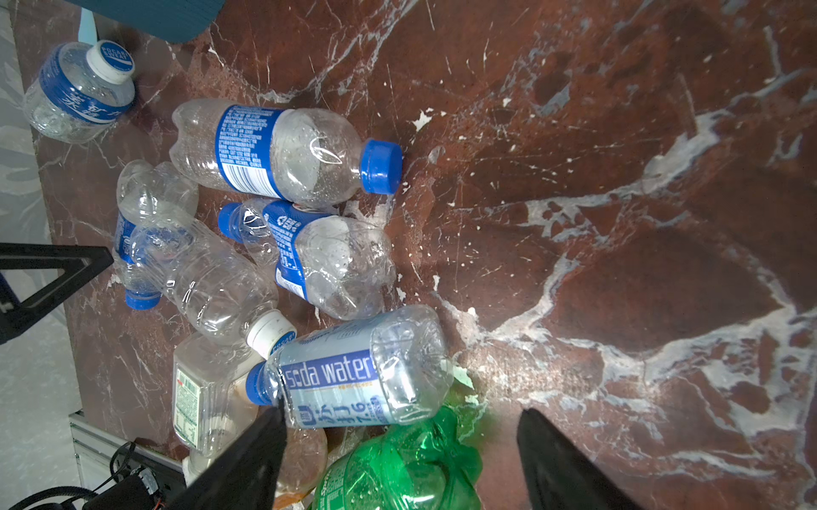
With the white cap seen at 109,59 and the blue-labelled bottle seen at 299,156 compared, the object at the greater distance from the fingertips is the white cap.
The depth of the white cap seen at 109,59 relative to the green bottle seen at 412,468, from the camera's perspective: farther.
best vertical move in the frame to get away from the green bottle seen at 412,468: up
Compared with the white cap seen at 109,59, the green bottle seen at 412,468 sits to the right in the photo.
